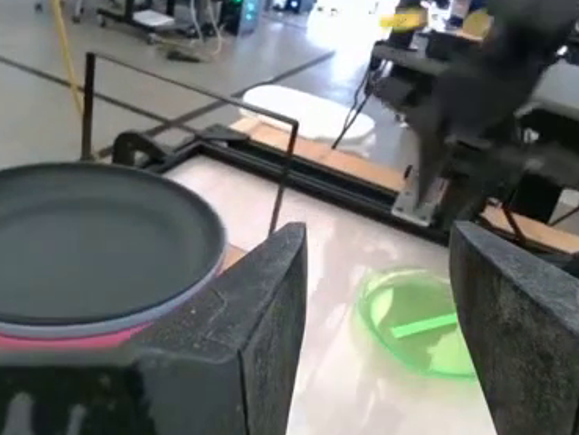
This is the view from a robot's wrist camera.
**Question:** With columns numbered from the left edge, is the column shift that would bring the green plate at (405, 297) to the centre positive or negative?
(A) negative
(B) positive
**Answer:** A

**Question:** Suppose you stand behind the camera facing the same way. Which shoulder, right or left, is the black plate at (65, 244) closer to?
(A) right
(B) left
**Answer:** B

